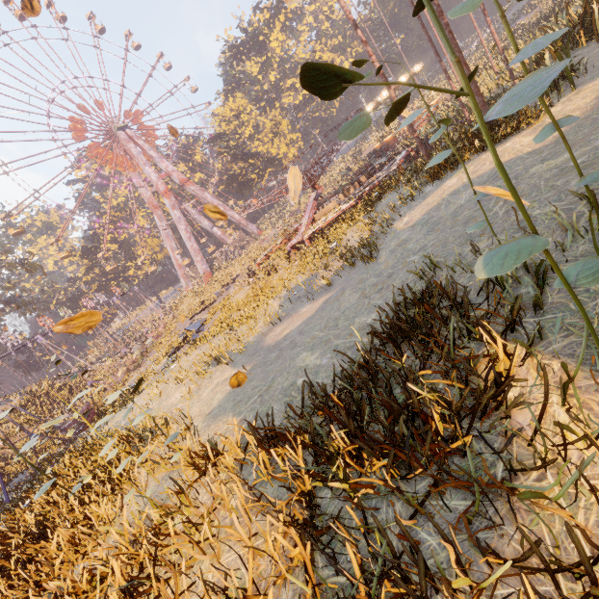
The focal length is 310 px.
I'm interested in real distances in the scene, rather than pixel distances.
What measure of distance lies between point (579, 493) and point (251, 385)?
4.72m

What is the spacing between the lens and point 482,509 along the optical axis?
1751 mm

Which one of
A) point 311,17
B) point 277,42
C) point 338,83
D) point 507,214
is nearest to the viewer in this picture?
point 338,83

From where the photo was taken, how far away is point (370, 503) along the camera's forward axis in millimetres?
2222

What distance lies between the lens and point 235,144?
4910cm

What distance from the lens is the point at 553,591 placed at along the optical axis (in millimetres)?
1343

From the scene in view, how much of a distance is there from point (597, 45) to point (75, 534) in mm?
16591

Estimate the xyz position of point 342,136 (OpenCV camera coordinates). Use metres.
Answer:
(0.23, -0.86, 1.64)

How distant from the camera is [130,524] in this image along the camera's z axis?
411 cm

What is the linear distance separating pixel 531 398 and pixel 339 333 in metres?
3.02

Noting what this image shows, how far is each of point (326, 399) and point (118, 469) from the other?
261 centimetres

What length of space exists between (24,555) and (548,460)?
23.6 ft

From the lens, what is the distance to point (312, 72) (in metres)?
1.21

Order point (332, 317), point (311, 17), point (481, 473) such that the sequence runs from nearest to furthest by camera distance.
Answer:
point (481, 473) → point (332, 317) → point (311, 17)

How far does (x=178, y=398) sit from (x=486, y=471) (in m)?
7.54

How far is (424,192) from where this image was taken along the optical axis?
8.55 m

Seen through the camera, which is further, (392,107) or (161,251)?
(161,251)

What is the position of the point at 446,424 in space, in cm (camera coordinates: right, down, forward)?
(111, 94, 231)

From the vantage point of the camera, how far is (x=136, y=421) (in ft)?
12.1

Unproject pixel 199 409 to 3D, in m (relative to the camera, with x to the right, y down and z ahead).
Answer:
(-2.03, 2.24, 6.26)

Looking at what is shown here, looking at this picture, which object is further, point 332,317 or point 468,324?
point 332,317

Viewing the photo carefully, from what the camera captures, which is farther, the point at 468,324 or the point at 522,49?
the point at 468,324

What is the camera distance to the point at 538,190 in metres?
4.41
